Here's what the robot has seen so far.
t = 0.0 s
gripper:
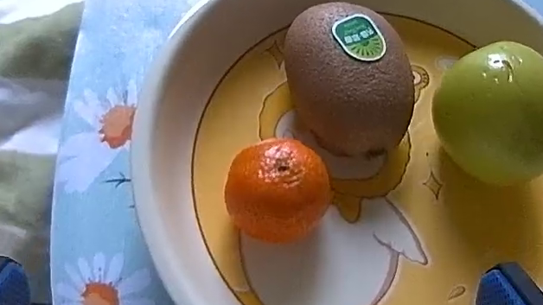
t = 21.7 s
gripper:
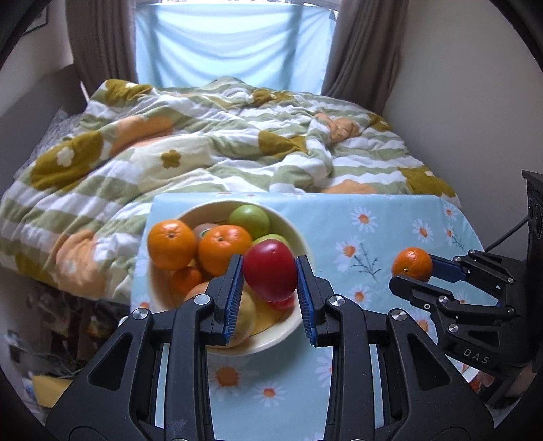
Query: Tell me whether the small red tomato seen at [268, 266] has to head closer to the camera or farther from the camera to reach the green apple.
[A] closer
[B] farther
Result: B
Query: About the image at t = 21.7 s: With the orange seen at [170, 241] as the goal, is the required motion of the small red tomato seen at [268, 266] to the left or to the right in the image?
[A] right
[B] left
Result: B
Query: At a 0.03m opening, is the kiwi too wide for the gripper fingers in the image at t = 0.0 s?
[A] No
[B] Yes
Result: B
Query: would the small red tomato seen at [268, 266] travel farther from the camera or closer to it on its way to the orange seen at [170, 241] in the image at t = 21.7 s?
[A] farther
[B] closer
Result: A
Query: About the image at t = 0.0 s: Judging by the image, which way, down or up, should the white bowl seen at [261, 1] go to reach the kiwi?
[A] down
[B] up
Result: A
